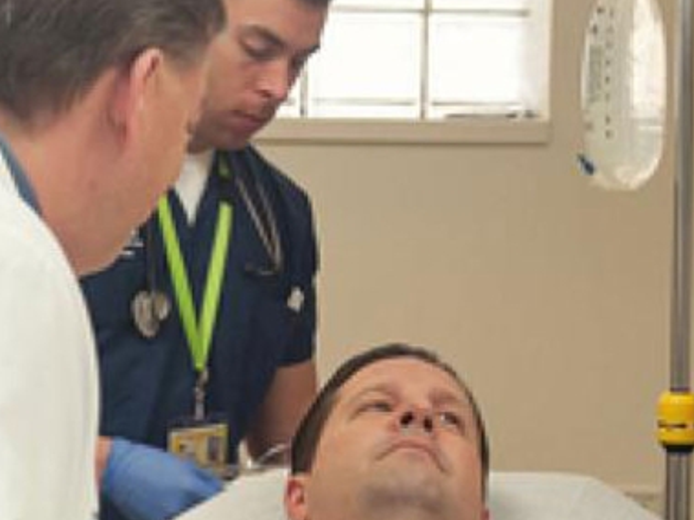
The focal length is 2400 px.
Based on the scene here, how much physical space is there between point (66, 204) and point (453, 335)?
110 inches

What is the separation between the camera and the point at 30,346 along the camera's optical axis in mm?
1401

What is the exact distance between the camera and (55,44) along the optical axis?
5.09 ft

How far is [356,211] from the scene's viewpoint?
4319mm

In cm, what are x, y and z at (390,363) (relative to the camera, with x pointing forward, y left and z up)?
(299, -5, -13)

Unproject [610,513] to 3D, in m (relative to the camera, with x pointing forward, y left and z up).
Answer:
(2.96, -0.32, -0.31)

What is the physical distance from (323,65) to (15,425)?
323 centimetres

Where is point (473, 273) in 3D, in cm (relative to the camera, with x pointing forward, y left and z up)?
(433, -23, -2)

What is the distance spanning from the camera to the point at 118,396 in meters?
3.26

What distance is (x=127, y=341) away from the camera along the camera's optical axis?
3.24 m

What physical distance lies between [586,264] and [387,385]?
1.45 metres

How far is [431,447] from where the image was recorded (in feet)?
9.33

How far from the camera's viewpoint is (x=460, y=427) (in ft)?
9.59

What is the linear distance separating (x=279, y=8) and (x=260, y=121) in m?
0.16

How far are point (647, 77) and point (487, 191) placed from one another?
1.23m

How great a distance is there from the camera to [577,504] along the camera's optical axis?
300cm

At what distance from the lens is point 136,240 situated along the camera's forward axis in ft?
10.6
